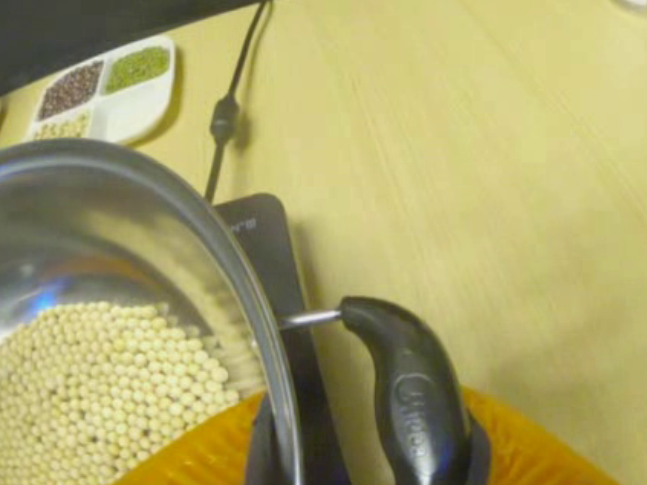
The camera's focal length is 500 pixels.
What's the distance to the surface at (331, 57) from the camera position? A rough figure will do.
About 0.39 m.
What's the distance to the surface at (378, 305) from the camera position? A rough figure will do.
About 0.14 m.
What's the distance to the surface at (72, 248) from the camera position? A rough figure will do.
About 0.23 m.
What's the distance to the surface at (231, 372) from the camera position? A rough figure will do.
About 0.20 m.
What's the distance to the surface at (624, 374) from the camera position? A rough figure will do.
About 0.22 m.
